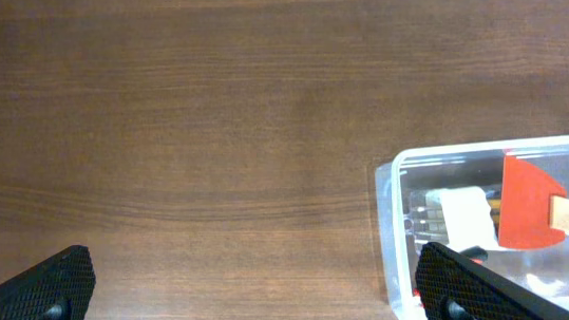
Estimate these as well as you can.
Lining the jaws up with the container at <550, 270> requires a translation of 12.8 inches right and 8.7 inches down.
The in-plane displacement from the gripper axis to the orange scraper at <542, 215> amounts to 11.7 inches right and 6.0 inches down.
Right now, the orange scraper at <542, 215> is 15.6 inches from the gripper tips.
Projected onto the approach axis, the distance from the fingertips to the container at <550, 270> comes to 8.1 inches.
